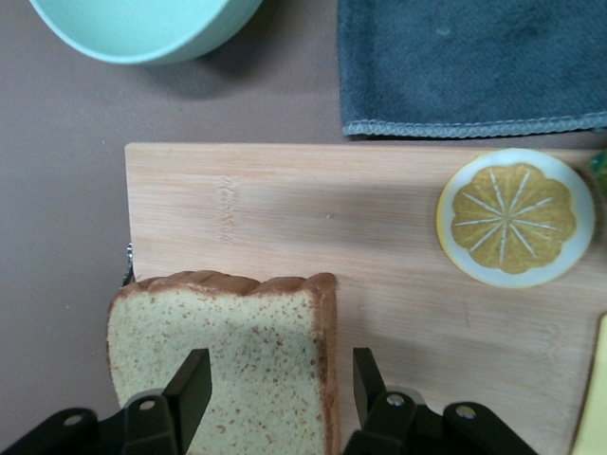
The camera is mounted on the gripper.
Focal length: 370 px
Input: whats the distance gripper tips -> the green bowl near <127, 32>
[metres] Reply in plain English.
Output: From the end effector fingertips to the green bowl near <127, 32> it is 0.177 m.
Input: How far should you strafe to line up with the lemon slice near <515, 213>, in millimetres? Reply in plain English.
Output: The side offset from the fingertips to the lemon slice near <515, 213> works out to 97 mm right.
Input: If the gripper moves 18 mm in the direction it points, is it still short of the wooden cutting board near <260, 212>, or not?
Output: yes
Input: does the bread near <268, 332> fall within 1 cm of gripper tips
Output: no
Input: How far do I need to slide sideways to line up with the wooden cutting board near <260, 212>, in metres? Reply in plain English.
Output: The lateral move that lines the hand up with the wooden cutting board near <260, 212> is 0.013 m left.
